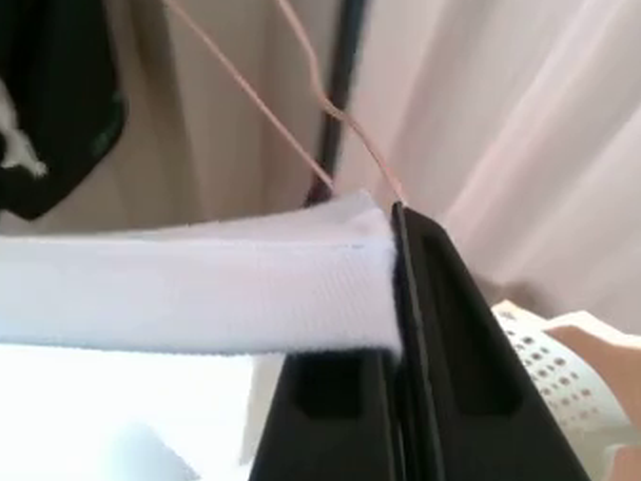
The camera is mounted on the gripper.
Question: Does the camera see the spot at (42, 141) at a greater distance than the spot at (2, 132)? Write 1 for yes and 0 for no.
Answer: 1

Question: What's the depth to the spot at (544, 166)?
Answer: Seen from the camera, the spot at (544, 166) lies at a depth of 935mm.

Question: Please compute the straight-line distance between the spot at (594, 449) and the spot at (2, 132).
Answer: The distance from the spot at (594, 449) to the spot at (2, 132) is 1014mm.

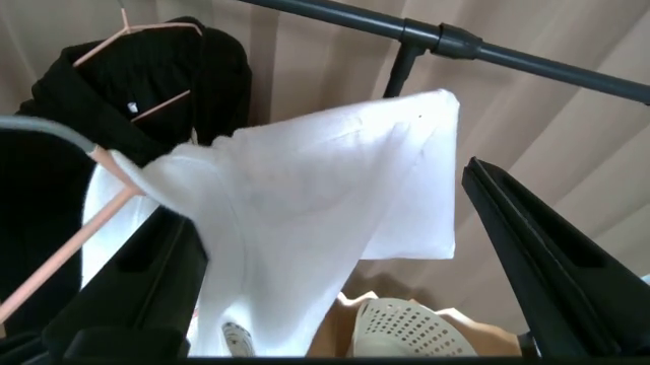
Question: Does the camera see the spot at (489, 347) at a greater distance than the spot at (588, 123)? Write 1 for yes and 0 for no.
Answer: 1

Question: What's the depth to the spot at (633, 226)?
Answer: Seen from the camera, the spot at (633, 226) lies at a depth of 905mm.

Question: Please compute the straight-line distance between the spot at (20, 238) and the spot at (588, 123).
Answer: The distance from the spot at (20, 238) to the spot at (588, 123) is 1008mm.

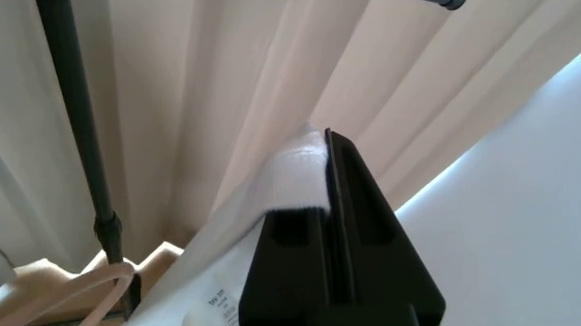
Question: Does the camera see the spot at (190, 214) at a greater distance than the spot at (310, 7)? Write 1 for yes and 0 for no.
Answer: 1

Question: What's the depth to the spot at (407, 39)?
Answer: Seen from the camera, the spot at (407, 39) lies at a depth of 644mm.

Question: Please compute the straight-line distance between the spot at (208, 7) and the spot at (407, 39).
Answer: The distance from the spot at (208, 7) to the spot at (407, 39) is 377mm.

